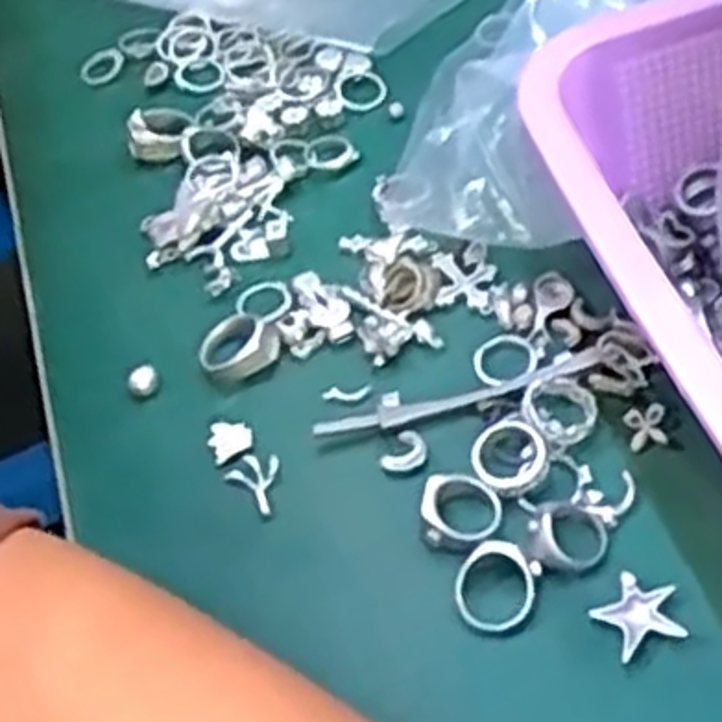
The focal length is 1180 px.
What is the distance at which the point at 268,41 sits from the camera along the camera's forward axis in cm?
51.9

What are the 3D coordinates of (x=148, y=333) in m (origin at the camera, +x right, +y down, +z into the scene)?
(-0.075, -0.010, 0.428)

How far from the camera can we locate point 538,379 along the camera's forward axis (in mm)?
386

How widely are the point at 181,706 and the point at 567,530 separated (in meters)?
0.130

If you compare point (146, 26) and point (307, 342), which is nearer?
point (307, 342)

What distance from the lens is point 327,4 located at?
530 mm

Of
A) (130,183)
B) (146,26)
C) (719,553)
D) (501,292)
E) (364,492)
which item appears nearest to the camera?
(719,553)

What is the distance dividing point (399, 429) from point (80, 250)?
0.162 m

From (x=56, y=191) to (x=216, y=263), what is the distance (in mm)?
93

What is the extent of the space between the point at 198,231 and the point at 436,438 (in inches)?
5.16

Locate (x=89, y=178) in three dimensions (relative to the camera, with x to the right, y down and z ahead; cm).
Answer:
(-11.3, -7.7, 49.8)

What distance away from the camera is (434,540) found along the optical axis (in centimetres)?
35.5

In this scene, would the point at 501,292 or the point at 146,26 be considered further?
the point at 146,26

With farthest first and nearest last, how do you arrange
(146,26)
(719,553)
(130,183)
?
1. (146,26)
2. (130,183)
3. (719,553)

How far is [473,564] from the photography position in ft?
1.144

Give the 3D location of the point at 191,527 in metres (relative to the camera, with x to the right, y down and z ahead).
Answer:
(-0.053, 0.052, 0.383)

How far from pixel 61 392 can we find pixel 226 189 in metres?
0.104

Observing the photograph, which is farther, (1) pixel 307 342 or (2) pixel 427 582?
(1) pixel 307 342

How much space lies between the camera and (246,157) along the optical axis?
48.0 cm

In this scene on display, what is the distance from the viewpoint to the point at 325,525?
1.225 feet

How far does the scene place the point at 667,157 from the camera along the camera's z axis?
0.403 metres

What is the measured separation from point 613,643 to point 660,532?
3.9 centimetres

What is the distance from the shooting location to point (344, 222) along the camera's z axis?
0.449m
